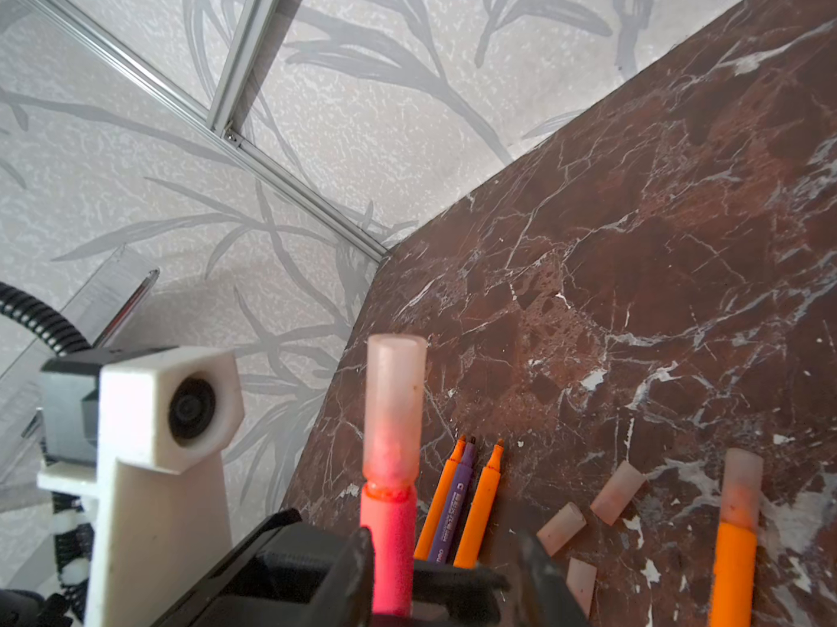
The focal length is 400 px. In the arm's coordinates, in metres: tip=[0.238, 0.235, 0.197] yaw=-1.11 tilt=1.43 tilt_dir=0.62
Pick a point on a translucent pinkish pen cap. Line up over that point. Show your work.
Translucent pinkish pen cap: at (741, 463)
Going straight down, the gripper lands: below the image
Offset right in the image ≈ 0.042 m
Offset up in the image ≈ 0.073 m
Image right, in the arm's axes = (cos(yaw), sin(yaw)) = (cos(-1.11), sin(-1.11)) = (0.445, -0.896)
Image up, in the arm's axes = (-sin(yaw), cos(yaw)) = (0.896, 0.445)
Move = offset right × image right + offset up × image up = 0.042 × (0.445, -0.896) + 0.073 × (0.896, 0.445) = (0.084, -0.005) m
New position = tip + move = (0.238, 0.235) + (0.084, -0.005) = (0.322, 0.230) m
Distance to move = √(0.084² + (-0.005)²) = 0.084 m
Already lined up (within 0.02 m)? 0.084 ≥ 0.02, so no
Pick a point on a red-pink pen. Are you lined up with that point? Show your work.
Red-pink pen: at (394, 371)
Going straight down, the gripper lands: below the image
Offset right in the image ≈ 0.012 m
Offset up in the image ≈ 0.030 m
Image right, in the arm's axes = (cos(yaw), sin(yaw)) = (cos(-1.11), sin(-1.11)) = (0.445, -0.896)
Image up, in the arm's axes = (-sin(yaw), cos(yaw)) = (0.896, 0.445)
Move = offset right × image right + offset up × image up = 0.012 × (0.445, -0.896) + 0.030 × (0.896, 0.445) = (0.032, 0.003) m
New position = tip + move = (0.238, 0.235) + (0.032, 0.003) = (0.270, 0.238) m
Distance to move = √(0.032² + 0.003²) = 0.032 m
Lined up (within 0.02 m)? 0.032 ≥ 0.02, so no
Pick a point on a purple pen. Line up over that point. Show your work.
Purple pen: at (458, 495)
Going straight down, the gripper lands: below the image
Offset right in the image ≈ -0.157 m
Offset up in the image ≈ 0.137 m
Image right, in the arm's axes = (cos(yaw), sin(yaw)) = (cos(-1.11), sin(-1.11)) = (0.445, -0.896)
Image up, in the arm's axes = (-sin(yaw), cos(yaw)) = (0.896, 0.445)
Move = offset right × image right + offset up × image up = -0.157 × (0.445, -0.896) + 0.137 × (0.896, 0.445) = (0.053, 0.202) m
New position = tip + move = (0.238, 0.235) + (0.053, 0.202) = (0.291, 0.437) m
Distance to move = √(0.053² + 0.202²) = 0.209 m
Already lined up (within 0.02 m)? 0.209 ≥ 0.02, so no
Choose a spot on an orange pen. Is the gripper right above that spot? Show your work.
Orange pen: at (489, 480)
Going straight down, the gripper lands: below the image
Offset right in the image ≈ -0.120 m
Offset up in the image ≈ 0.133 m
Image right, in the arm's axes = (cos(yaw), sin(yaw)) = (cos(-1.11), sin(-1.11)) = (0.445, -0.896)
Image up, in the arm's axes = (-sin(yaw), cos(yaw)) = (0.896, 0.445)
Move = offset right × image right + offset up × image up = -0.120 × (0.445, -0.896) + 0.133 × (0.896, 0.445) = (0.066, 0.167) m
New position = tip + move = (0.238, 0.235) + (0.066, 0.167) = (0.304, 0.402) m
Distance to move = √(0.066² + 0.167²) = 0.180 m
Lined up (within 0.02 m)? 0.180 ≥ 0.02, so no
